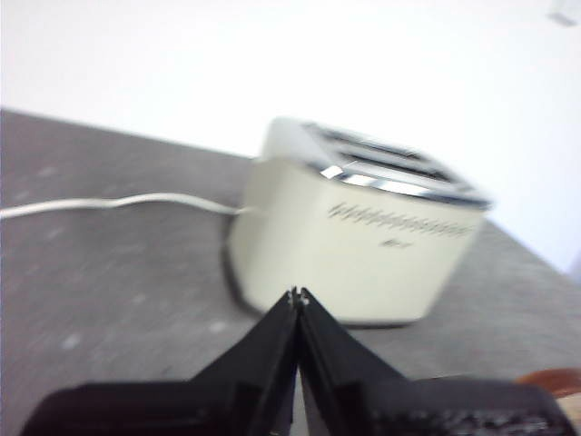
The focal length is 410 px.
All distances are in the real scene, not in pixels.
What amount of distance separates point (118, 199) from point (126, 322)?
8.72 inches

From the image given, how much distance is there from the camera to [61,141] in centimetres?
61.6

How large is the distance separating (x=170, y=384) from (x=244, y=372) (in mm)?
26

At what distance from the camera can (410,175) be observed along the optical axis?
0.41 m

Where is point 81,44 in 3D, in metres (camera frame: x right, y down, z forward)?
(-0.338, -0.271, 0.647)

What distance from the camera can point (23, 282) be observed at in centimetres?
36.3

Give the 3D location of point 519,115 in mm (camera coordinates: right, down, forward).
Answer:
(527, -244, 983)

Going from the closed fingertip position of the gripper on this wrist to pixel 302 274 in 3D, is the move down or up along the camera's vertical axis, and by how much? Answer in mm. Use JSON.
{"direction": "down", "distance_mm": 27}

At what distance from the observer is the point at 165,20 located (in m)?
0.67

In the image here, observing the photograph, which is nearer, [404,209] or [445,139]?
[404,209]

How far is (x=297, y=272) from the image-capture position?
38.9cm

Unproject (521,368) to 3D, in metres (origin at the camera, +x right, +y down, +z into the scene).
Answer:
(0.280, 0.187, 0.517)

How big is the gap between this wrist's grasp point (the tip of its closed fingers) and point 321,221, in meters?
0.23

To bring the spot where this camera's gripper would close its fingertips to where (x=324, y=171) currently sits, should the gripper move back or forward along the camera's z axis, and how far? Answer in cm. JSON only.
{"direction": "forward", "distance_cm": 21.4}

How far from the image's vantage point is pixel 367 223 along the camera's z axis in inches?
14.90

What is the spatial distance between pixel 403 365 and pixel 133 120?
1.966ft

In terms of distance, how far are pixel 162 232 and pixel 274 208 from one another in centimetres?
19.0

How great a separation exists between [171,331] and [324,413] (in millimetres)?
317

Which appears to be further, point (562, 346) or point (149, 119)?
point (149, 119)

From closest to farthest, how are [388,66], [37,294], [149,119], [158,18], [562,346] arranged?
[37,294] < [562,346] < [158,18] < [149,119] < [388,66]

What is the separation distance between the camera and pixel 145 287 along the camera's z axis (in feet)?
1.34

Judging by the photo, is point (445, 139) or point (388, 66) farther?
point (445, 139)

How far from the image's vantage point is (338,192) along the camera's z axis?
352mm

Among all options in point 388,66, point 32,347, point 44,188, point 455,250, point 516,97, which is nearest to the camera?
point 32,347

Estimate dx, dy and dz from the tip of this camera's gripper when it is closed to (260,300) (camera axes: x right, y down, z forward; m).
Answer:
(-0.036, 0.054, 0.277)

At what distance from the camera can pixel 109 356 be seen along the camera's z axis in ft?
1.08

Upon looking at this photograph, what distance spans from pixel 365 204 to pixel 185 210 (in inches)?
11.52
